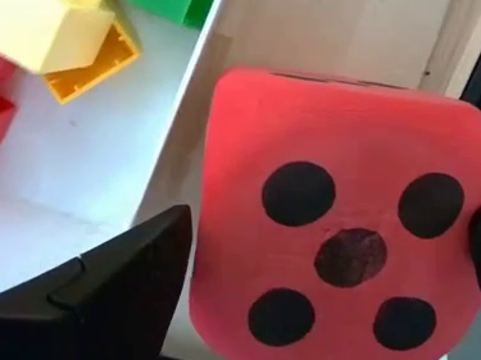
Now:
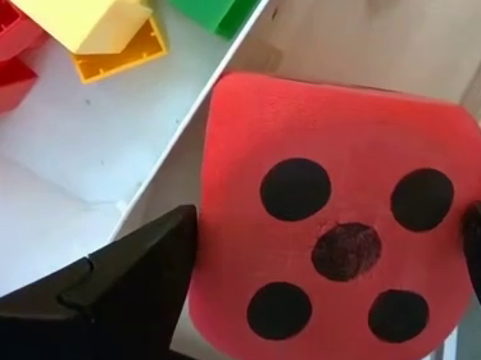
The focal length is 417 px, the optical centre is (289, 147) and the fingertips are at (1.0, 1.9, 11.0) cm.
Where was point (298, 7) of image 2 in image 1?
out of view
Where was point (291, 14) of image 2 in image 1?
out of view
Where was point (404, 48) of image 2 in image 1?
[359, 18]
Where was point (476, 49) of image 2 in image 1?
[436, 10]
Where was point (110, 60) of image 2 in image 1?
[84, 75]
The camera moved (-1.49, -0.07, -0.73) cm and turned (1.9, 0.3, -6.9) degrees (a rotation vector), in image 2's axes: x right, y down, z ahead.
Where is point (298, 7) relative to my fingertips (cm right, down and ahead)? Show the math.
In image 1: out of view, so can't triangulate
Depth ≈ 16.3 cm
Right of the camera = (x − centre x) × depth / focal length = (298 − 289) × 16.3 / 417 = 0.4 cm
Down from the camera = (y − centre y) × depth / focal length = (7 − 147) × 16.3 / 417 = -5.5 cm
Offset = (right, down, depth) − fingertips = (0.4, -5.5, 16.3) − (1.0, 1.9, 11.0) = (-0.6, -7.4, 5.3) cm
Is that point where the fingertips would close? no
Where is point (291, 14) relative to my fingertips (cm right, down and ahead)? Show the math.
In image 1: out of view, so can't triangulate
Depth ≈ 16.3 cm
Right of the camera = (x − centre x) × depth / focal length = (291 − 289) × 16.3 / 417 = 0.1 cm
Down from the camera = (y − centre y) × depth / focal length = (14 − 147) × 16.3 / 417 = -5.2 cm
Offset = (right, down, depth) − fingertips = (0.1, -5.2, 16.3) − (1.0, 1.9, 11.0) = (-0.9, -7.1, 5.3) cm
Is that point where the fingertips would close? no
